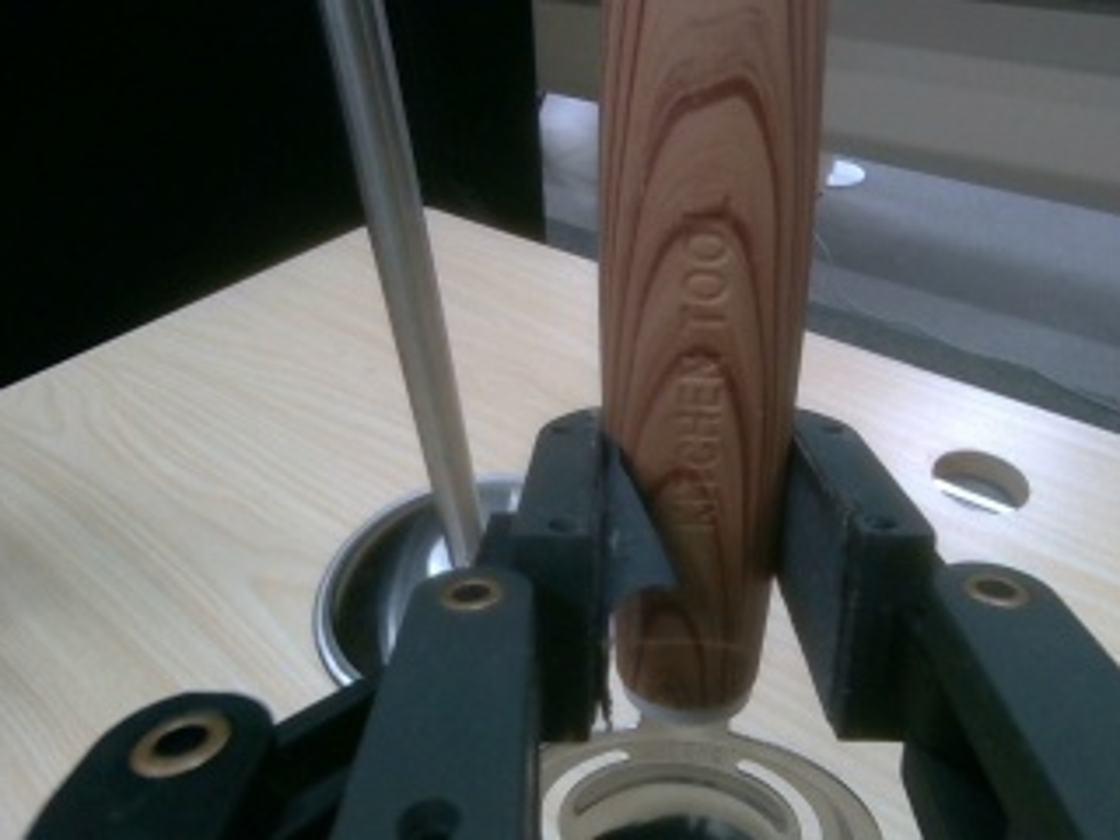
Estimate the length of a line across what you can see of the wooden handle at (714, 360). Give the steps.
Actual span ~ 2.3 cm
Opposite edges: (604, 357), (800, 363)
Span in the image = sqrt((800 - 604)**2 + (363 - 357)**2) = 196 px
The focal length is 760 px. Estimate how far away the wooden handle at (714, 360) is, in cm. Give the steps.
Distance = focal length * actual span / span in the image = 760 * 2.3 / 196 = 8.9 cm
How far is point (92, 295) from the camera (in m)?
1.062
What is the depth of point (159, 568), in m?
0.369
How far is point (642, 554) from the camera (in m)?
0.085
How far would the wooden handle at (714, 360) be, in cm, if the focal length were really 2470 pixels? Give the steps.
Distance = focal length * actual span / span in the image = 2470 * 2.3 / 196 = 29.0 cm
